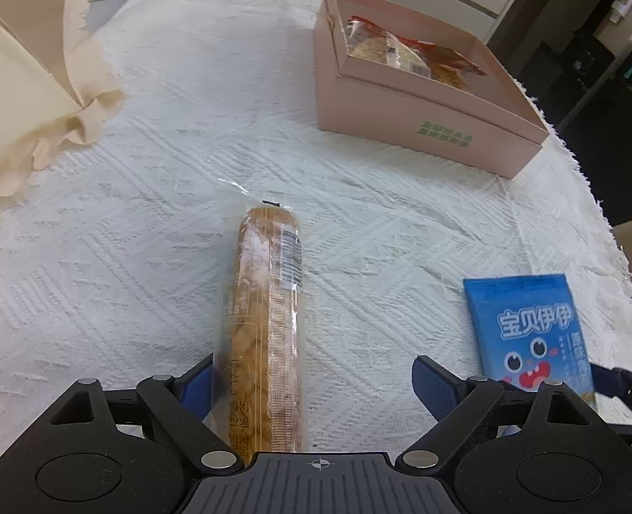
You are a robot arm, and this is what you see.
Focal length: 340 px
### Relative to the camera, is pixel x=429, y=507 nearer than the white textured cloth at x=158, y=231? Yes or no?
Yes.

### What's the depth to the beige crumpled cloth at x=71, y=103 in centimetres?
18.3 centimeters.

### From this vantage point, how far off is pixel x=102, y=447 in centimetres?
5.4 centimeters.

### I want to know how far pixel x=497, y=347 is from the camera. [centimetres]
17.9 centimeters.

